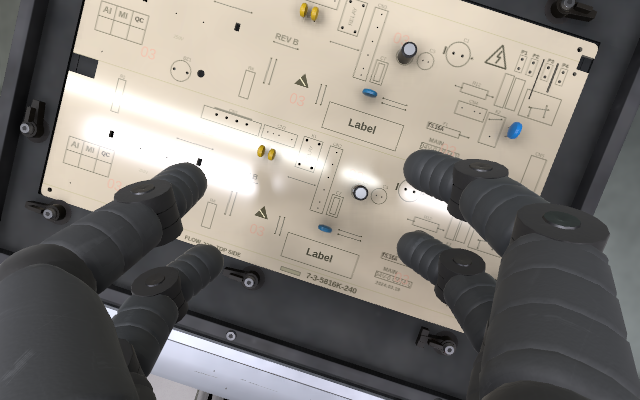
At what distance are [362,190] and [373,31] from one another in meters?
0.086

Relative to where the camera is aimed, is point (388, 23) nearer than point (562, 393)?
No

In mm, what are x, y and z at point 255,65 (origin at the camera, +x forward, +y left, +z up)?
(183, 36, 74)

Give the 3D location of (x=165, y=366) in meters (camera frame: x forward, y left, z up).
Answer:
(0.208, 0.097, -0.104)

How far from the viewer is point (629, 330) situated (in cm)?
26.5

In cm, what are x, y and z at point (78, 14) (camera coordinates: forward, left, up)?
(18.4, 13.4, 10.3)

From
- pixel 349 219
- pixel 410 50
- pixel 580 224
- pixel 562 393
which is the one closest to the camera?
pixel 562 393

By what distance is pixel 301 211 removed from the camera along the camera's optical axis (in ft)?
0.624

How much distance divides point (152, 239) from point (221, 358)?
14.1 centimetres

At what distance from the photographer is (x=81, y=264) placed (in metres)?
0.075

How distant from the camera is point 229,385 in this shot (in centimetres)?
20.8

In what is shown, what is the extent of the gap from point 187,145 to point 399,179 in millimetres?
121

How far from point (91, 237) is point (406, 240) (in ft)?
0.357

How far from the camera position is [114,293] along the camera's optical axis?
0.193 m

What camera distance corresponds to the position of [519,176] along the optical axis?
0.184 metres

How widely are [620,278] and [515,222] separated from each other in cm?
26.9

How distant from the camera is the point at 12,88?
181mm

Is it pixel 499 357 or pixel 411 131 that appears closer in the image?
pixel 499 357

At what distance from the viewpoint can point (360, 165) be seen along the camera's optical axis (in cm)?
18.6

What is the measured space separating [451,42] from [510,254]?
14.7cm

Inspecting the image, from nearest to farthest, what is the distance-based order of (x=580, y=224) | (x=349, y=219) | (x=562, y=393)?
1. (x=562, y=393)
2. (x=580, y=224)
3. (x=349, y=219)

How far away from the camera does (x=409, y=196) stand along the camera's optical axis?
187 mm
